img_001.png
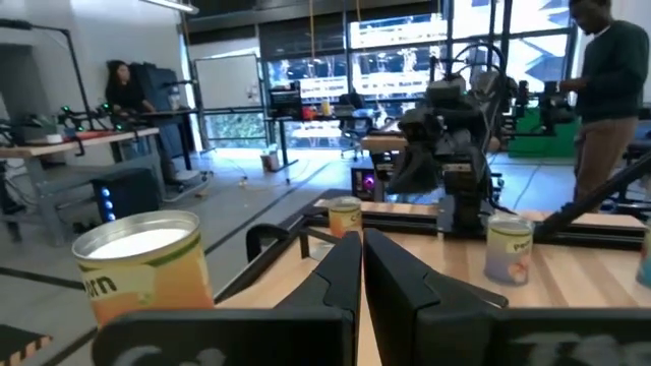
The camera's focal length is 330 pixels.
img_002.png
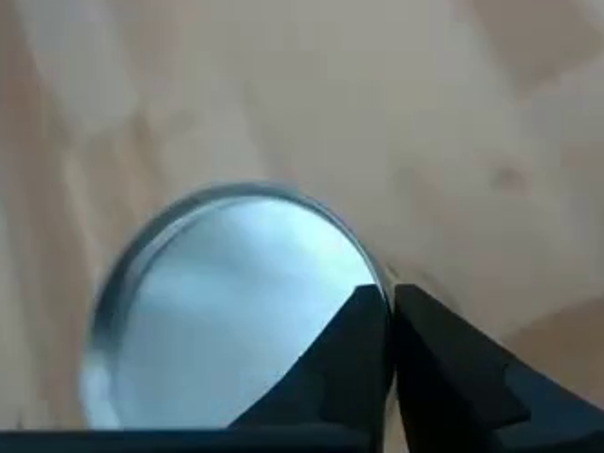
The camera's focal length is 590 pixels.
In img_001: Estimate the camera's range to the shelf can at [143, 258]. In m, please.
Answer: 0.17 m
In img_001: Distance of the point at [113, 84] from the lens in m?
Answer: 3.94 m
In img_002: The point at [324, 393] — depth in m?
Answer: 0.07 m
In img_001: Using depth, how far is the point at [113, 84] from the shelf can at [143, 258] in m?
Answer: 4.70 m
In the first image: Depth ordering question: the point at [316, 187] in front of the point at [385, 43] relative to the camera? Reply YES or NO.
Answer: YES
